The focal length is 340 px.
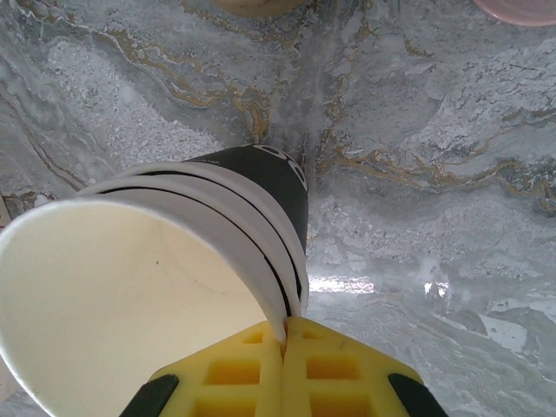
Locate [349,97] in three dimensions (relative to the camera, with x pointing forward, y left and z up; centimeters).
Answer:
(20.4, -4.2, 6.7)

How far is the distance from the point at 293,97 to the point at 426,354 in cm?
20.4

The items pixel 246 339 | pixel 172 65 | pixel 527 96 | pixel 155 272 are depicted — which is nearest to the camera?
pixel 246 339

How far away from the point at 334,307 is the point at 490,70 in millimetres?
179

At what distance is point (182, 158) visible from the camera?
0.240 metres

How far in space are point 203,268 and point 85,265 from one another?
0.048 m

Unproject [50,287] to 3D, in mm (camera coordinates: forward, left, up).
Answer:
(104, 71, -24)

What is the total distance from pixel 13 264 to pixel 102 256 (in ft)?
0.099

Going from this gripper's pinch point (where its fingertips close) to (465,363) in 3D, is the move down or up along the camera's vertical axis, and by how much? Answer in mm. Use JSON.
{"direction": "down", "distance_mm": 76}

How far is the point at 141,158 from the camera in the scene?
0.810 feet

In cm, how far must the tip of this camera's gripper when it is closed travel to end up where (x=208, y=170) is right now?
5.3

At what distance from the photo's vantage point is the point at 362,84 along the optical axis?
200 mm

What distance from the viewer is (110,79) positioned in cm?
23.4

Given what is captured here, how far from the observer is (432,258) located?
223mm

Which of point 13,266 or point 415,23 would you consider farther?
point 415,23

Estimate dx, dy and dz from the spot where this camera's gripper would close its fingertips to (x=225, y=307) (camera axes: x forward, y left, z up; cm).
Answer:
(5.3, 2.4, -0.7)

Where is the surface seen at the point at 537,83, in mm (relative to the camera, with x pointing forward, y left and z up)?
(181, -139, 68)

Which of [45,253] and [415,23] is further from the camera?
[415,23]

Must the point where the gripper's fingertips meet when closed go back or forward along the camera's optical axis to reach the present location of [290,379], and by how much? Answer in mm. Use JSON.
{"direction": "back", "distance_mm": 32}

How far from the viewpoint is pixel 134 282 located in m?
0.132

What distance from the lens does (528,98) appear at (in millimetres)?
184

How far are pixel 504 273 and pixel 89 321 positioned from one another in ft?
0.763

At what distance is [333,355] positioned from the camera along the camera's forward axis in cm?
7.1

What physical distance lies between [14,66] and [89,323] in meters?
0.233

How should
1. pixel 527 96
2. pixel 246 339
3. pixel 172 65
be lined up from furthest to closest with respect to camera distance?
pixel 172 65 → pixel 527 96 → pixel 246 339

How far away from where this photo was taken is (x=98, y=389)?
113 mm

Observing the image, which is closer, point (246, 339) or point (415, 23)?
point (246, 339)
